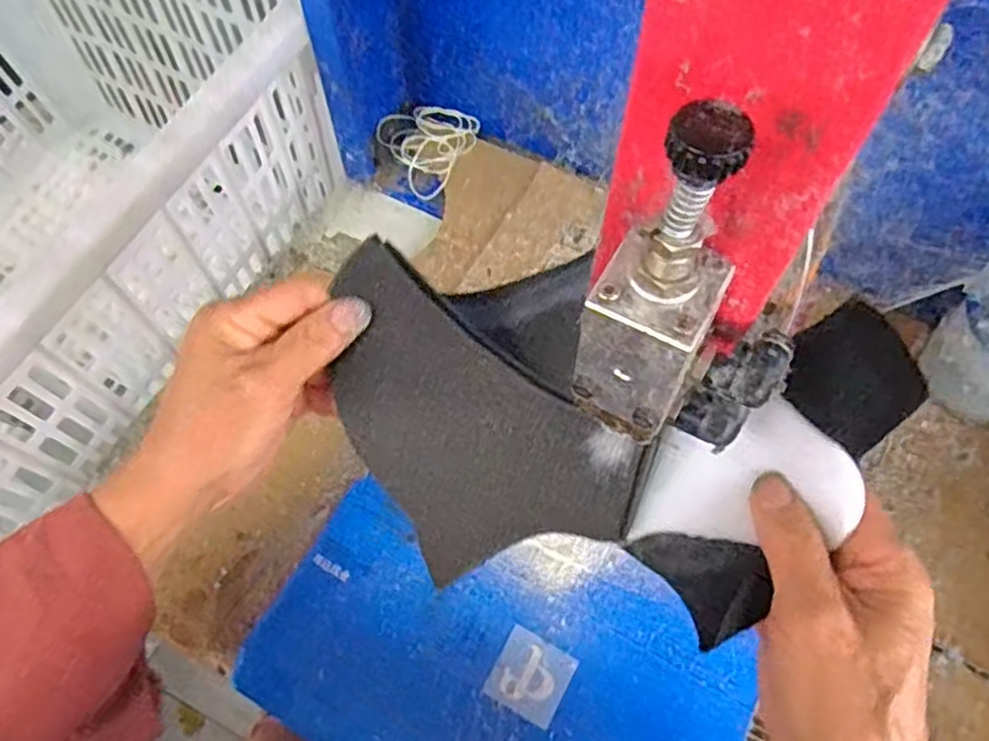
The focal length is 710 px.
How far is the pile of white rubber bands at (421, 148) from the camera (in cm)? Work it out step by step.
Opposite edges: (375, 140), (477, 140)
Actual size ≈ 9.6 cm
Size in pixels = 477 − 375 = 102 px
Distance from the camera = focal length × actual size ÷ size in pixels = 710 × 9.6 ÷ 102 = 66.8 cm
